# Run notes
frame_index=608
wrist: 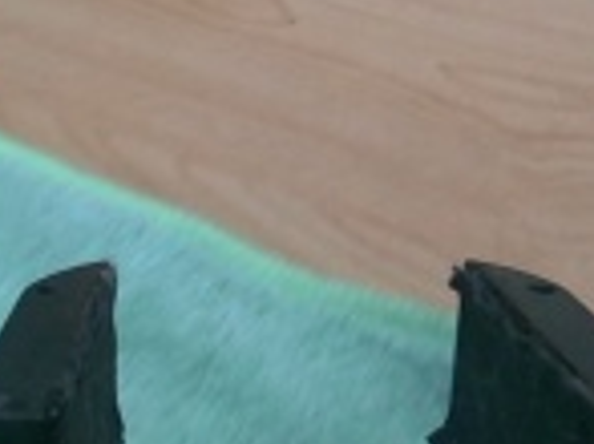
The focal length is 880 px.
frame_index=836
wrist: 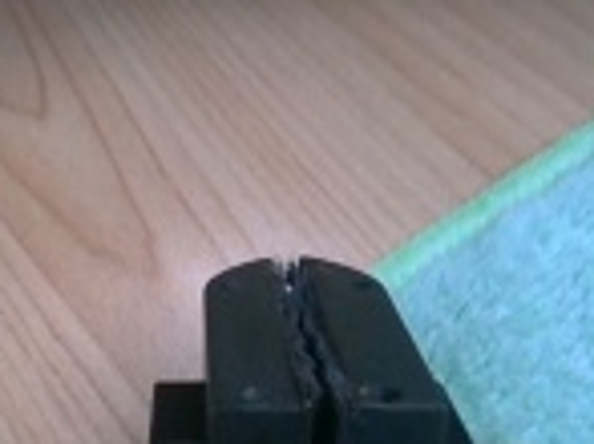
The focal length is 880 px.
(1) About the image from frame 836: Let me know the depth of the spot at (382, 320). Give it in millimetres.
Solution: It's roughly 90 millimeters from the lens.
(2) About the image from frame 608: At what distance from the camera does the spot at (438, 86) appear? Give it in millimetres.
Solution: Approximately 199 millimeters.
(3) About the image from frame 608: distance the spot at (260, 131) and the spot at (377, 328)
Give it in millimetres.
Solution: I get 56 millimeters.
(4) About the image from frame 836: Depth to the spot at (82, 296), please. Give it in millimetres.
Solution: Roughly 130 millimeters.
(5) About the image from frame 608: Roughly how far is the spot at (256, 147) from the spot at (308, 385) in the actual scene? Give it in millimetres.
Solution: About 59 millimeters, straight-line.
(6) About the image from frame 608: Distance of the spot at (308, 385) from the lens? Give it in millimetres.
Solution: It's 155 millimeters away.
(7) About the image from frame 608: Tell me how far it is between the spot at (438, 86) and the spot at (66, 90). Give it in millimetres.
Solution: Around 86 millimeters.
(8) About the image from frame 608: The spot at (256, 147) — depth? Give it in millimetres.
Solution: Looks like 191 millimeters.
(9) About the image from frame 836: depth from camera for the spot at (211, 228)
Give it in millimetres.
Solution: Somewhere near 138 millimeters.
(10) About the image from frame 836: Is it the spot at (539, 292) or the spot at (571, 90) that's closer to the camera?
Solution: The spot at (539, 292).
